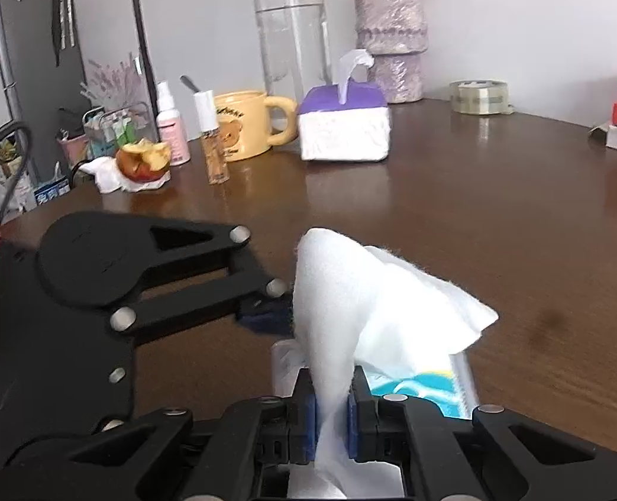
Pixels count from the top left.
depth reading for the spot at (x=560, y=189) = 15.6 inches.
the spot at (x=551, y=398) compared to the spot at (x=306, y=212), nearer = The spot at (x=551, y=398).
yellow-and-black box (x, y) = Not found.
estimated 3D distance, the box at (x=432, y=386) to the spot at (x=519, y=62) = 28.3 inches.
